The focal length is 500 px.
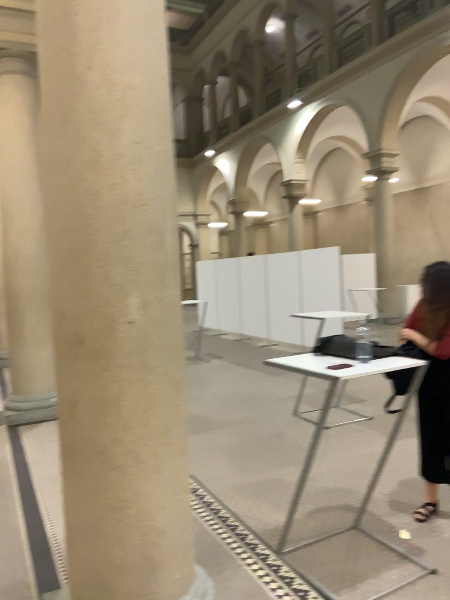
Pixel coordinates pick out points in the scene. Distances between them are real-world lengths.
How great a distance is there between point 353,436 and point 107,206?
3.61 m

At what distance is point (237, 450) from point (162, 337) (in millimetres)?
2797

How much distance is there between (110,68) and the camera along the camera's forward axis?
72.5 inches

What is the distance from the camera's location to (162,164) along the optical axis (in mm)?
1843

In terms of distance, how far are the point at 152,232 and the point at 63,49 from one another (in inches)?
29.7

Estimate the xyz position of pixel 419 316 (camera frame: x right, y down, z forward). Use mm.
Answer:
(1181, 139, 3021)

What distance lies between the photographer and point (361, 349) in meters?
2.77

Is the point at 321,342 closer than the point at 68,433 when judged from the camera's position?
No

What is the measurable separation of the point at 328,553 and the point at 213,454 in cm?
171

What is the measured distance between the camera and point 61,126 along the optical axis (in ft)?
6.10

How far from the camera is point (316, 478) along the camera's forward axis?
12.2 ft

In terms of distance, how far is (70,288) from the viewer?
1.88 metres

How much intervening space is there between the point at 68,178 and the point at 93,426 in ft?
3.07

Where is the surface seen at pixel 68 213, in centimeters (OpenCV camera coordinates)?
(-58, -30, 187)

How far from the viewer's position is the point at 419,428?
3115mm

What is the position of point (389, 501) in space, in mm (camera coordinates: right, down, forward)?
(1089, 1373, 3301)

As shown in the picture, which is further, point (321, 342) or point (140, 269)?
point (321, 342)

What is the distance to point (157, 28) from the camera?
1835 mm

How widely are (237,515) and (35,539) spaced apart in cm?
124

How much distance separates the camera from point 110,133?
185 centimetres
